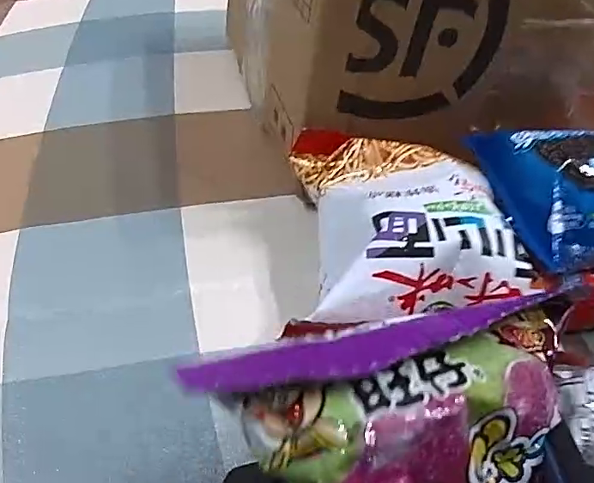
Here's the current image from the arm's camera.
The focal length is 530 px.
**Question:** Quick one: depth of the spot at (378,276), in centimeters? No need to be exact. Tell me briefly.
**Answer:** The spot at (378,276) appears at a camera distance of 12 centimeters.

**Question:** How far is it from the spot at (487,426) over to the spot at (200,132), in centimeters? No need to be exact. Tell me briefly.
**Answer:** The straight-line distance between the spot at (487,426) and the spot at (200,132) is 19 centimeters.

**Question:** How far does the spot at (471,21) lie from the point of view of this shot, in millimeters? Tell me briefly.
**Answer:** The spot at (471,21) lies at roughly 154 millimeters from the camera.

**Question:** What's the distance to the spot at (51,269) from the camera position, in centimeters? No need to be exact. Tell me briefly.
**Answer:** The distance between the lens and the spot at (51,269) is 18 centimeters.

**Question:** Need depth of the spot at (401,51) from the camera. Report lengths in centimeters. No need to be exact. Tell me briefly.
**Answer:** Looking through the camera, the spot at (401,51) is about 16 centimeters away.

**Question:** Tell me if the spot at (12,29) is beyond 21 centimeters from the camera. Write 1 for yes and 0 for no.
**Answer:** 1

